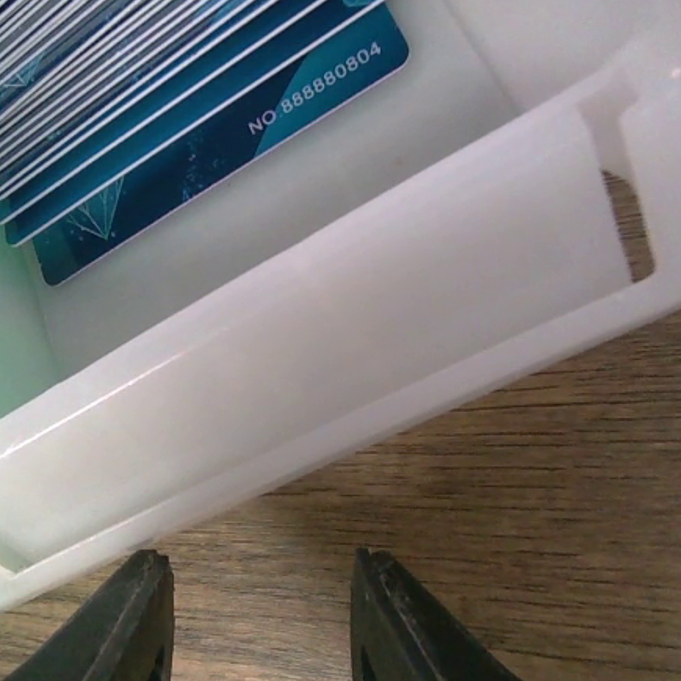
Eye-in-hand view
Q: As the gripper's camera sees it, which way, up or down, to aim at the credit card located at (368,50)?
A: up
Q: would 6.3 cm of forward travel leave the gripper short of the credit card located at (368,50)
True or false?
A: false
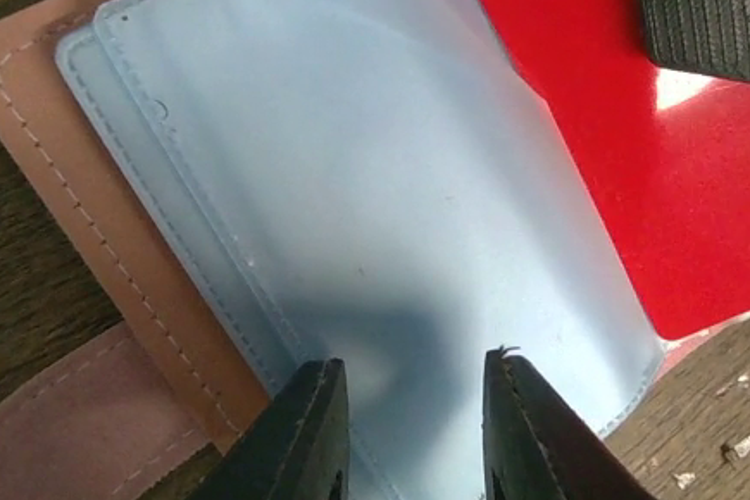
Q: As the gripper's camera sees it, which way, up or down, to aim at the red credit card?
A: up
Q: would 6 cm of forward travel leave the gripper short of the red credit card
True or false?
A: false
